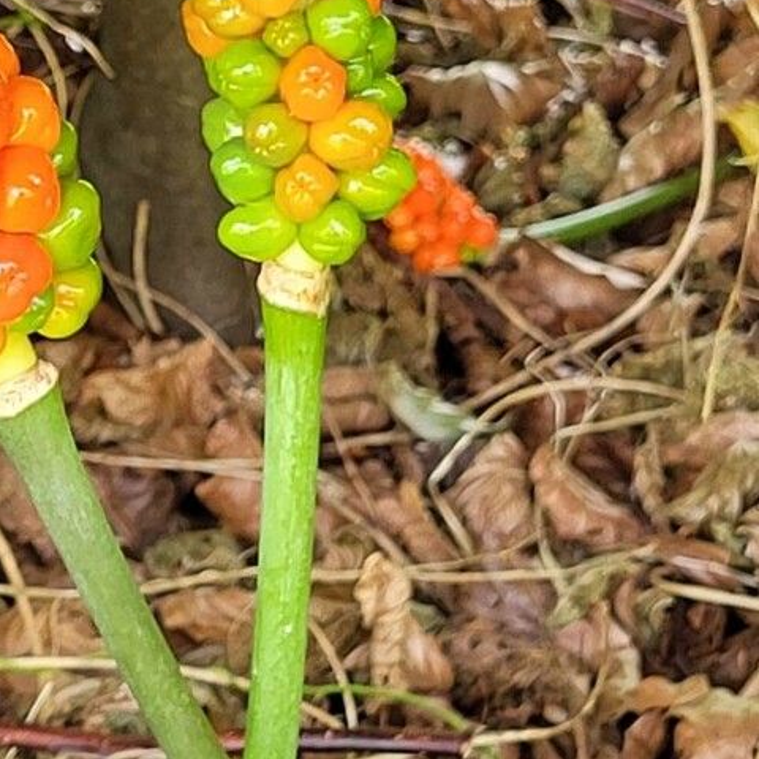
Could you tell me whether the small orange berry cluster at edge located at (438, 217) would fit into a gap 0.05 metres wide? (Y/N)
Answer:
Y.
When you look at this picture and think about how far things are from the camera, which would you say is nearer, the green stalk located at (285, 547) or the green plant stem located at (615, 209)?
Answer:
green stalk
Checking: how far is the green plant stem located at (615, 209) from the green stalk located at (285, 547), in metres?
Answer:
0.249
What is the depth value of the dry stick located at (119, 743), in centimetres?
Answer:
58.6
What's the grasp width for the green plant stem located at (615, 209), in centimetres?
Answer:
0.8
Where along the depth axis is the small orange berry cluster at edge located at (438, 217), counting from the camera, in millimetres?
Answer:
669
